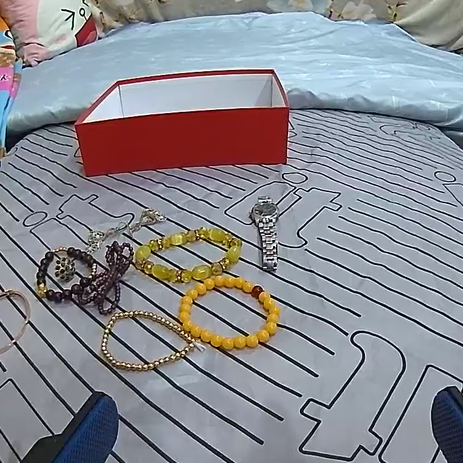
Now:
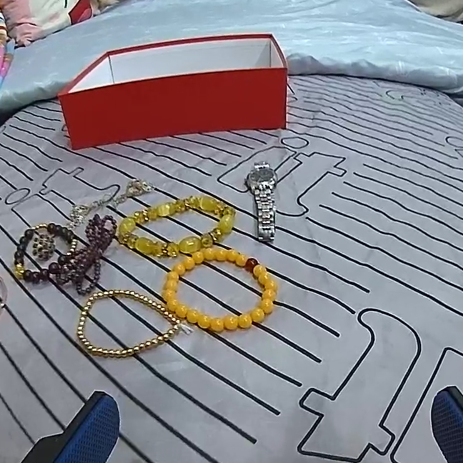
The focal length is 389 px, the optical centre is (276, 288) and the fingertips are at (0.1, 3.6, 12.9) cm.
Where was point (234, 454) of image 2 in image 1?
[245, 454]
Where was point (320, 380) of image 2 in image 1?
[317, 391]
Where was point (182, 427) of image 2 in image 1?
[199, 431]
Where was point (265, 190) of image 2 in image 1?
[268, 223]
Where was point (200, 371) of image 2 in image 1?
[214, 383]
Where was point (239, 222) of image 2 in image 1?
[245, 252]
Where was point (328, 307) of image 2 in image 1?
[324, 329]
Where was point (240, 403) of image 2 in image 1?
[249, 411]
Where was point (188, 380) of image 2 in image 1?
[203, 391]
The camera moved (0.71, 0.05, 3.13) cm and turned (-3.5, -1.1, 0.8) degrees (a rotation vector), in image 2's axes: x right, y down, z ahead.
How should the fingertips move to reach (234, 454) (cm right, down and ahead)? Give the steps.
Same point in image 1: (245, 454)
Lens distortion: significant, but it mostly cancels in the depth
Corrected for the turn = (245, 454) rotated by (3.5, 1.1, -0.8) degrees = (255, 427)
Parallax in y = 427 - 454 = -27 px
Pixels from centre = 427 - 288 = 139 px
Depth = (focal length * move down - pixels from centre * move ahead) / parallax = (389 * 0.05 - 139 * 3.13) / (-27) = (19.45 - 435.07) / (-27) = -415.62 / (-27) = 15.4 cm
Right of the camera ~ -1.8 cm
Down from the camera ~ 7.1 cm
Offset = (right, down, depth) - fingertips = (-1.8, 7.1, 15.4) - (0.1, 3.6, 12.9) = (-1.9, 3.5, 2.5) cm
If I closed now, would that point be between the fingertips? no
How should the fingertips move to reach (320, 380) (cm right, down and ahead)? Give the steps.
Same point in image 1: (317, 391)
Lens distortion: too large to triangulate
Depth ~ 18.6 cm
Right of the camera = (x - centre x) * depth / focal length = (320 - 276) * 18.6 / 389 = 2.1 cm
Down from the camera = (y - centre y) * depth / focal length = (380 - 288) * 18.6 / 389 = 4.4 cm
Offset = (right, down, depth) - fingertips = (2.1, 4.4, 18.6) - (0.1, 3.6, 12.9) = (2.0, 0.8, 5.7) cm
If I closed now, would that point be between the fingertips? no
